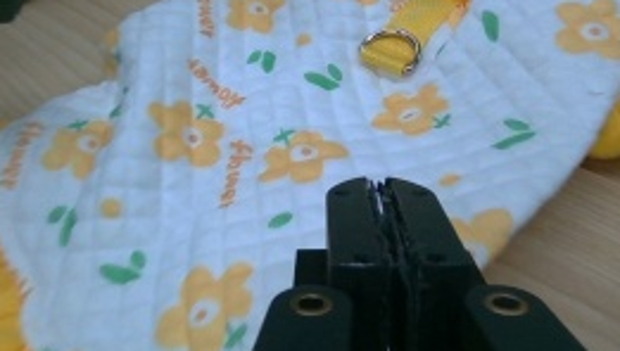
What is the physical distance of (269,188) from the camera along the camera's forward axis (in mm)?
168

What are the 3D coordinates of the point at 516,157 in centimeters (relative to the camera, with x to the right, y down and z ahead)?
(6.3, -0.5, 15.5)

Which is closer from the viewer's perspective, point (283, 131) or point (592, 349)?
point (592, 349)

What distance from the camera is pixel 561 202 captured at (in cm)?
16.5

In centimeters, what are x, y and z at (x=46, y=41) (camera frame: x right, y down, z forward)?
(-13.5, -6.9, 27.3)

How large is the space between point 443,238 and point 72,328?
0.118m

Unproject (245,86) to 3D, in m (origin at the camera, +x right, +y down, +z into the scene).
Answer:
(-0.025, -0.035, 0.204)

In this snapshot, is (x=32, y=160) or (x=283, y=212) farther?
(x=32, y=160)

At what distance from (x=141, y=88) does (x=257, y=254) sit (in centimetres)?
8.7

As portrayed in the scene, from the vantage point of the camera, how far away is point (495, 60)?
183 millimetres

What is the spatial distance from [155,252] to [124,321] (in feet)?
0.075

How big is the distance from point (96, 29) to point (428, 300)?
254mm

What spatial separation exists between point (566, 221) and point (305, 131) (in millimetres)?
91

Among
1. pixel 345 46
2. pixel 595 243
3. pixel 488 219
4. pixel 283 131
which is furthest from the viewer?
pixel 345 46

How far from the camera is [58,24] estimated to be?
28.1cm

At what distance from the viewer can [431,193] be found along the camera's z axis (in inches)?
3.88

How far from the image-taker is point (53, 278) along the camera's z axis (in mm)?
164

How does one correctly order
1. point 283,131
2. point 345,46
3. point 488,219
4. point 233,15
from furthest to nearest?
point 233,15
point 345,46
point 283,131
point 488,219

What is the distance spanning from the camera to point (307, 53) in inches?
8.20

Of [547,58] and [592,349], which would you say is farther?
[547,58]

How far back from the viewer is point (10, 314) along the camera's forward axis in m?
0.160

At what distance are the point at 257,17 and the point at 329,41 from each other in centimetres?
4.0

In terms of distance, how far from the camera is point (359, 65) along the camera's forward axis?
20.5cm
